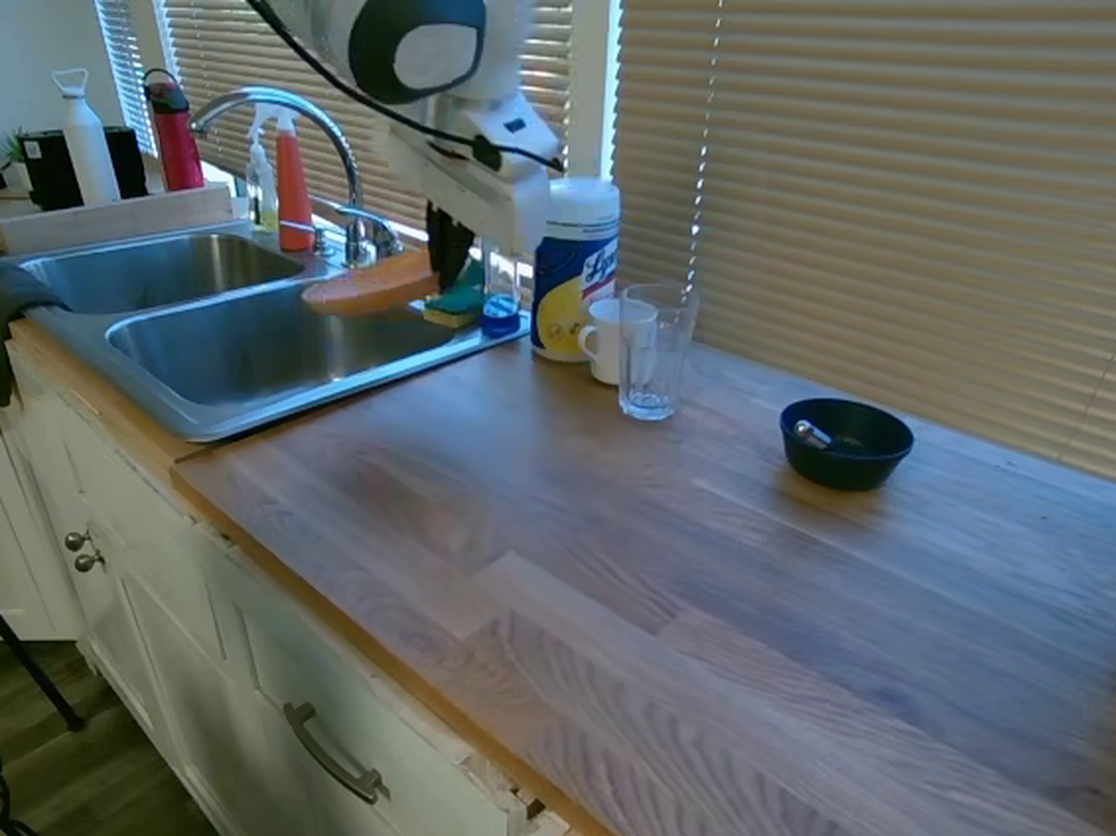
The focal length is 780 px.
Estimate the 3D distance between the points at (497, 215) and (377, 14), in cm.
20.0
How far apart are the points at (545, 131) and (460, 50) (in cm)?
11.6
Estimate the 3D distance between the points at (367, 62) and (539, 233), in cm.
20.7
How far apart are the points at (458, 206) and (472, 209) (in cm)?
1.8
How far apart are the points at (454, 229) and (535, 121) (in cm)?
13.2
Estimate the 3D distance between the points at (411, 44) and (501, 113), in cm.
12.0
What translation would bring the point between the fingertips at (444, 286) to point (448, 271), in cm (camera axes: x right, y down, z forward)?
0.7, -0.8, -3.4
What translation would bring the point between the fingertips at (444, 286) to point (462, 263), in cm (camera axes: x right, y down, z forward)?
2.0, -1.7, -2.9
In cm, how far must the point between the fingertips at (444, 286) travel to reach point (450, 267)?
4.1
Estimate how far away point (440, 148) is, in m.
0.662
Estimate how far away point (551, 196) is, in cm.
66.2
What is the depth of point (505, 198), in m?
0.657
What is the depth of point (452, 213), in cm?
72.4
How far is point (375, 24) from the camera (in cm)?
50.7
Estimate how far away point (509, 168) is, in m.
0.619
